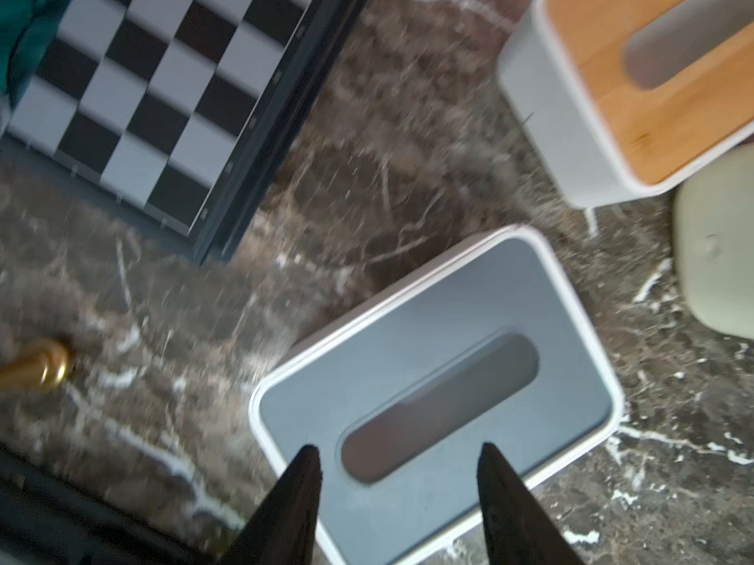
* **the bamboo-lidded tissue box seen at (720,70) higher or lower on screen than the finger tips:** Higher
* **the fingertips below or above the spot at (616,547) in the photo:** Above
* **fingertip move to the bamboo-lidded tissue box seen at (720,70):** Right: 175 mm; up: 97 mm; forward: 144 mm
